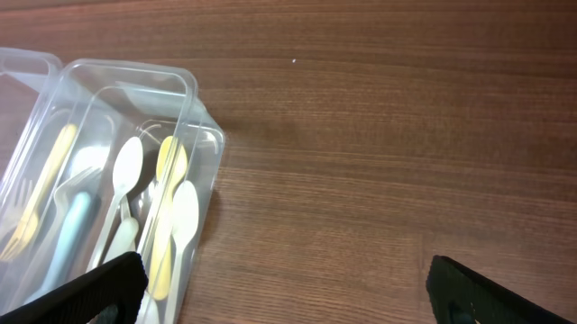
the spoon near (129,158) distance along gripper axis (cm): 20
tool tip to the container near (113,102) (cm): 29
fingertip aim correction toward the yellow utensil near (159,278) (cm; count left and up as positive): 12, -14
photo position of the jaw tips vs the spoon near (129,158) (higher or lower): lower
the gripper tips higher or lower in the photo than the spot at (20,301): higher
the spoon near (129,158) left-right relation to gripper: left
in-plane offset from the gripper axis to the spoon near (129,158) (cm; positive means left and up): 17, -5
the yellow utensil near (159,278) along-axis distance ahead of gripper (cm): 13
